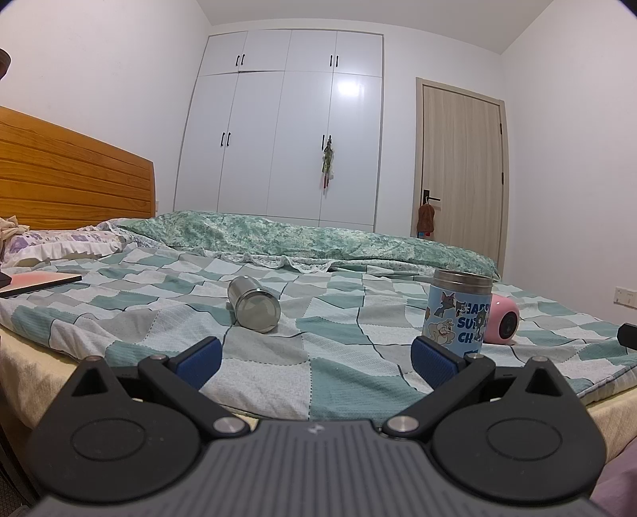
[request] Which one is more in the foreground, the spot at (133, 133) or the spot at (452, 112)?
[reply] The spot at (133, 133).
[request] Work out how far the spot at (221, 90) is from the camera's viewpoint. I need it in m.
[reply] About 2.32 m.
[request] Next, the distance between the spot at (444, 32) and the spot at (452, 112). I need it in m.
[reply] ~0.99 m
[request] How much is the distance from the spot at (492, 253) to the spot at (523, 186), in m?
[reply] roughly 0.69 m
